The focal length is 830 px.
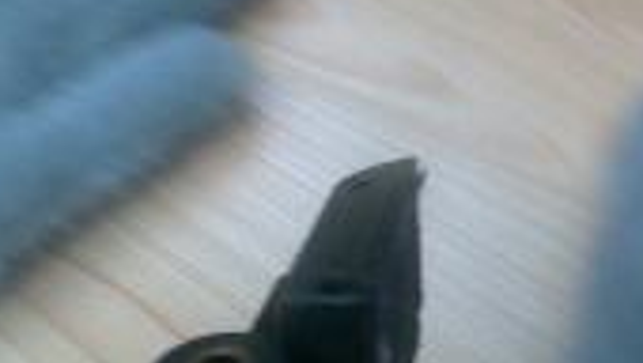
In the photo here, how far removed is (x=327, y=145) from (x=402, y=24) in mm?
48

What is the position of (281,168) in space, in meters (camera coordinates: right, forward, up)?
(-0.009, 0.225, 0.003)

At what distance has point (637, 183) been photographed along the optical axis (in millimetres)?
181

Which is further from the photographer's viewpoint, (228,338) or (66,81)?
(66,81)

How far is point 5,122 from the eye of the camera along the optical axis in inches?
8.33

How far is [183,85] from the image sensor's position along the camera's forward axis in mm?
216

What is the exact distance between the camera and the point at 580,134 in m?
0.22

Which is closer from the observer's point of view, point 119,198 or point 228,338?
point 228,338

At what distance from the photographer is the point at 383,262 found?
81 mm

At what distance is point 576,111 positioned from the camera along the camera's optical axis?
22.2cm

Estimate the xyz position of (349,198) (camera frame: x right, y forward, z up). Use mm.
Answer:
(4, 96, -2)

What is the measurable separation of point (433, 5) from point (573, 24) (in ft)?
0.14

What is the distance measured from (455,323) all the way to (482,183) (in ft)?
0.13

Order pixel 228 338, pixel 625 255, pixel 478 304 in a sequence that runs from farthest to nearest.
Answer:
pixel 478 304, pixel 625 255, pixel 228 338

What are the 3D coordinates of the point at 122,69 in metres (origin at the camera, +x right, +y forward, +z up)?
(-0.047, 0.215, 0.027)

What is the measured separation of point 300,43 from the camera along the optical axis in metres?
0.25

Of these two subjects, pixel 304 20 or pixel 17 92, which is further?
pixel 304 20

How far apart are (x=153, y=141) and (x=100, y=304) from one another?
4.1 centimetres

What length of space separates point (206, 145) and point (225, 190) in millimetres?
16

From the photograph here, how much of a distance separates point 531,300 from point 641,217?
1.37 inches

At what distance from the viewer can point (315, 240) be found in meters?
0.09

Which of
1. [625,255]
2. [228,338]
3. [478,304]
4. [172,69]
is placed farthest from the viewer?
[172,69]

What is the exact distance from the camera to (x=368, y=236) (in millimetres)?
86
